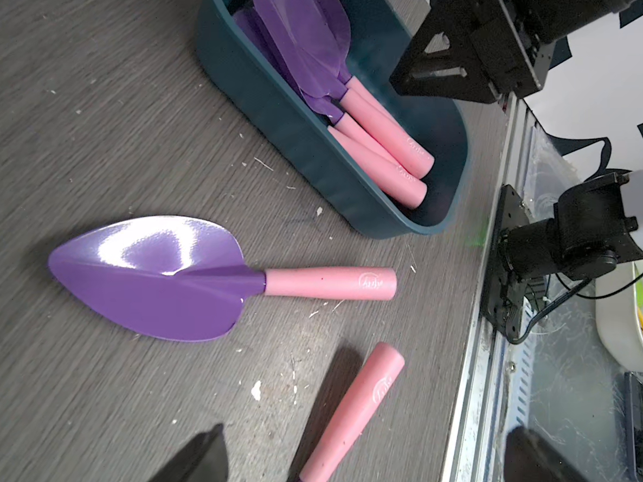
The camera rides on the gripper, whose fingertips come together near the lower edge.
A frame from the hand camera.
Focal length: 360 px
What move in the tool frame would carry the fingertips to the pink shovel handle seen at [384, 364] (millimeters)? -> right: 19, down: 101, forward: 136
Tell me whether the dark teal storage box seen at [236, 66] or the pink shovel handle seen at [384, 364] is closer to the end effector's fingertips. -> pink shovel handle
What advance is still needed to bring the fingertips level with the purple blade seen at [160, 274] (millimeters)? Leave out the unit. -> 117
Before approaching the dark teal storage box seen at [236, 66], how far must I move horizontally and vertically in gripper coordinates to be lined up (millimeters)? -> left: 81, up: 80
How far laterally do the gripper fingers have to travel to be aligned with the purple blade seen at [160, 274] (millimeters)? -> left: 114
